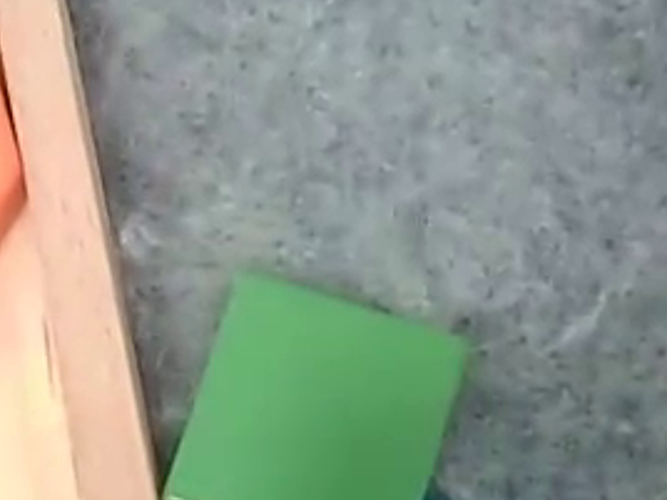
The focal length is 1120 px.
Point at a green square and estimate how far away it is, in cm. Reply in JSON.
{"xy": [317, 426], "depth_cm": 16.1}
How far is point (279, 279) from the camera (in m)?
0.17
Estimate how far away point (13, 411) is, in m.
0.17
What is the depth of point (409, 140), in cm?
17.7
